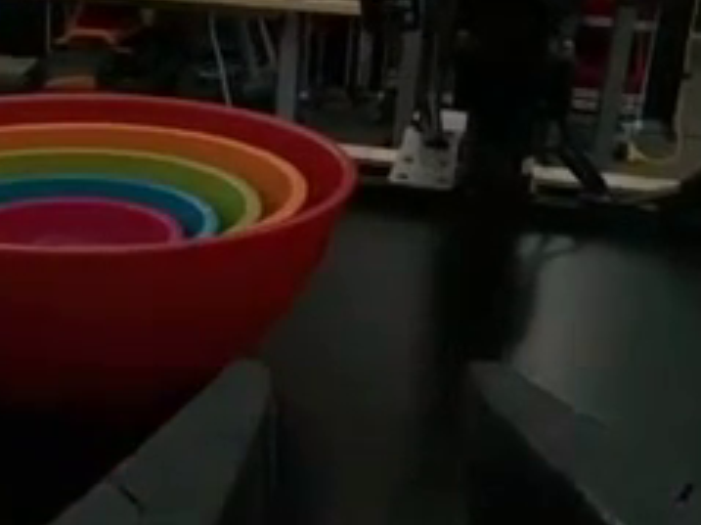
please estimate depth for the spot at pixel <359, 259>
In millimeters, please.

Maybe 661 mm.

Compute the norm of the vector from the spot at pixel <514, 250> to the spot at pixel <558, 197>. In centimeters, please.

My estimate is 9.7 cm.

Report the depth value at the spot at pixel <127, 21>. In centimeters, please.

298.3 cm, roughly.

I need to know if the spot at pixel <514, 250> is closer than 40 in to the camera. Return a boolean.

True

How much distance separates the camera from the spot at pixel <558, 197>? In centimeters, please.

Estimated at 76.7 cm.

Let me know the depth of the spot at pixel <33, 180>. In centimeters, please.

Looks like 51.3 cm.

